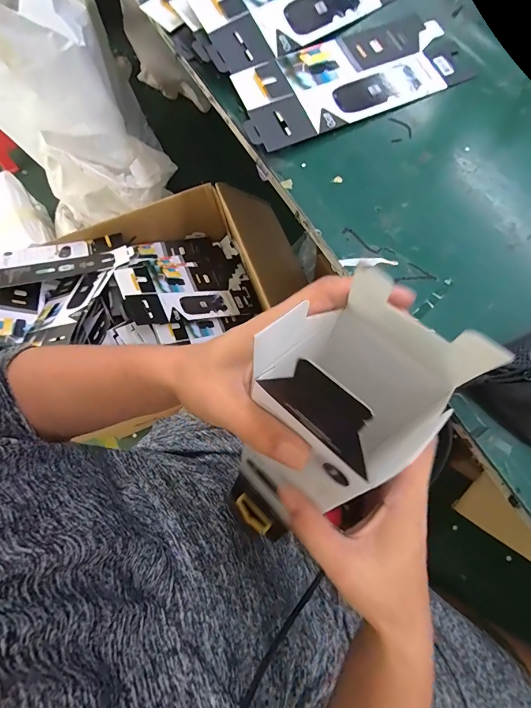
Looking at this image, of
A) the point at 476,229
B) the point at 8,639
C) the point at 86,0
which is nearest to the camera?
the point at 8,639

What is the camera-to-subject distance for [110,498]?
0.888 ft

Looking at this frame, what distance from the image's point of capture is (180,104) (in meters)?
1.574

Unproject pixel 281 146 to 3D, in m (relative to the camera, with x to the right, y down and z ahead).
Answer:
(0.022, -0.280, 0.466)

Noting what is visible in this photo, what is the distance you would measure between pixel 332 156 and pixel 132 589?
519mm

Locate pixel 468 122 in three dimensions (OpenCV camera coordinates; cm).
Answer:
(27.6, -31.4, 46.8)

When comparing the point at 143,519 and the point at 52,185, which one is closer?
the point at 143,519

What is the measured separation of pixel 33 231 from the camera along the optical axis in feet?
3.745

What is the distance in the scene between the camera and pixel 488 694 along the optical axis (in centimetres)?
41.4

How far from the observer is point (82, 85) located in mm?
907

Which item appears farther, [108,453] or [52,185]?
[52,185]

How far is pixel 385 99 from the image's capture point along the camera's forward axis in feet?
1.592

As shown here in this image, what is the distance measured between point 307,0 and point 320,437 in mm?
677

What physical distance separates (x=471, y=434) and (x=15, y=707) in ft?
1.253

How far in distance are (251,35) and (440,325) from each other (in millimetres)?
496

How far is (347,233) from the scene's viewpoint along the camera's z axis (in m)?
0.428

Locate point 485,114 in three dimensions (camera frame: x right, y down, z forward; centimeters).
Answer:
(30.0, -32.8, 47.1)

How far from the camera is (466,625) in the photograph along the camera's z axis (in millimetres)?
460

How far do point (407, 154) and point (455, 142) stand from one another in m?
0.068

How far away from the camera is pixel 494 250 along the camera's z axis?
0.410m

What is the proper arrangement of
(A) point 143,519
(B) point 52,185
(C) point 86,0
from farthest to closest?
1. (B) point 52,185
2. (C) point 86,0
3. (A) point 143,519

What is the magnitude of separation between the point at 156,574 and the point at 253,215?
829 millimetres
